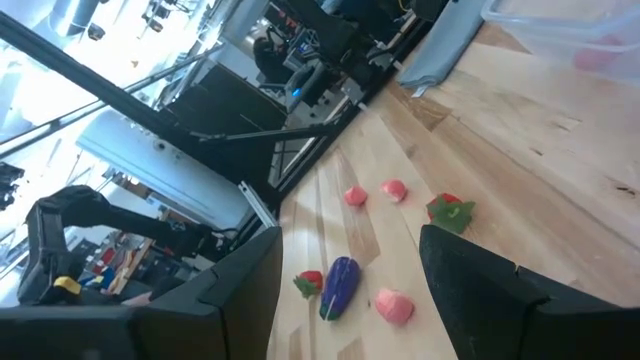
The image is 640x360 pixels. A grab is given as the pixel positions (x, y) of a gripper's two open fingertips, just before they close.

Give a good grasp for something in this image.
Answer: [[348, 219], [368, 178]]

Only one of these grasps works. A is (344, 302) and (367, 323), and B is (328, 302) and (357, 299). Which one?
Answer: B

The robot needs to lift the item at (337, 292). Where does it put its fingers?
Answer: [[323, 322], [365, 261]]

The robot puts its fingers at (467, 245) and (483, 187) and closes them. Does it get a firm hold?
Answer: No

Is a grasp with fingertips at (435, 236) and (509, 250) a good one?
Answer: No

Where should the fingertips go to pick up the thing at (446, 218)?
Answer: [[448, 238], [465, 194]]

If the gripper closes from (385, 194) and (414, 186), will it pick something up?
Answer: Yes

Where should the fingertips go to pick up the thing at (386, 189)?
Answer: [[387, 207], [410, 178]]

